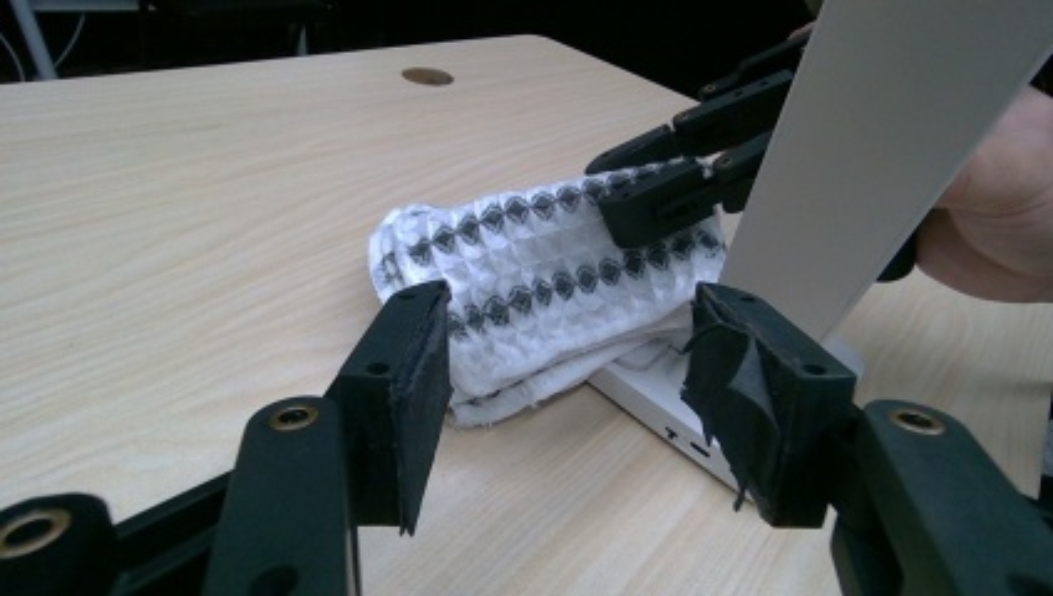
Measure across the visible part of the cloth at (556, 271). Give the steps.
Actual span ~ 7.7 cm
Opposite edges: (517, 192), (603, 363)
Span in the image = sqrt((603 - 517)**2 + (363 - 192)**2) = 191 px
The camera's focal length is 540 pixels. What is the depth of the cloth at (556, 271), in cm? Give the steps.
Depth = focal length * actual span / span in the image = 540 * 7.7 / 191 = 21.8 cm
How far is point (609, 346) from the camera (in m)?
0.222
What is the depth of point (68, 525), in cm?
5.3
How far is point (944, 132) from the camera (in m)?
0.115
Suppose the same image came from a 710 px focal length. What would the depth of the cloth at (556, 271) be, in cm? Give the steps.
Depth = focal length * actual span / span in the image = 710 * 7.7 / 191 = 28.6 cm
